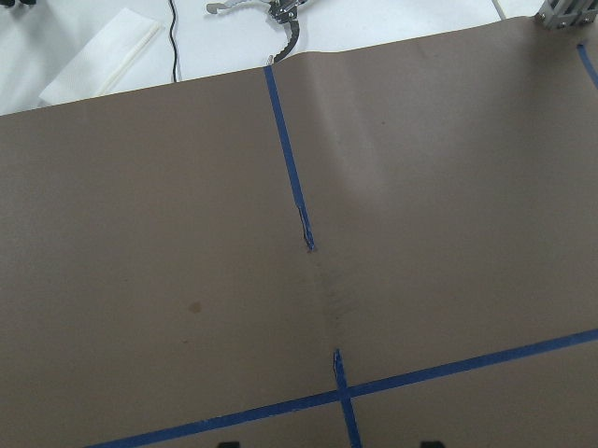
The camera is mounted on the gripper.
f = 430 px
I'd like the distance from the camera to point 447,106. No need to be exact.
53 cm
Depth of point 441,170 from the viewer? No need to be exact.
50 cm
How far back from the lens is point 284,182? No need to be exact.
50 cm
